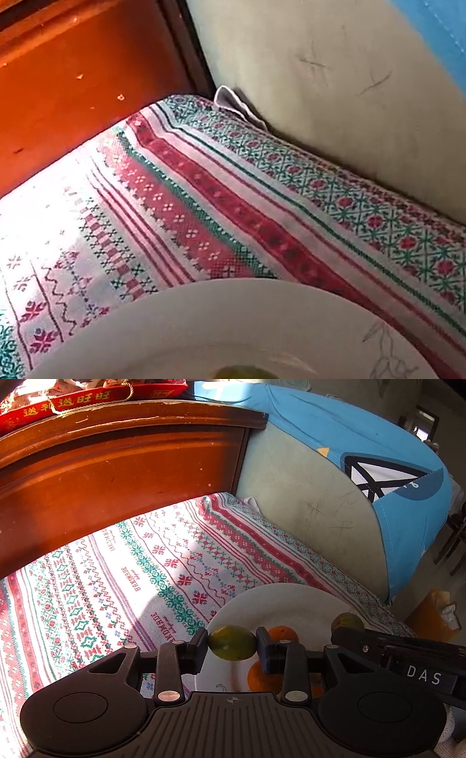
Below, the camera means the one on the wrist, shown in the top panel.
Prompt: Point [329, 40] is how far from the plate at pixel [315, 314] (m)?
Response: 0.136 m

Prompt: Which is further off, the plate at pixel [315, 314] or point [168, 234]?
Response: Point [168, 234]

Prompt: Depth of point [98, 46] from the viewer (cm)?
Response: 36.5 cm

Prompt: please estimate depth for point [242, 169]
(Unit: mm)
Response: 312 mm

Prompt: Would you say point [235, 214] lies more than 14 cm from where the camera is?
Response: Yep

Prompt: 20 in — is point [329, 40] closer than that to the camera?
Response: Yep

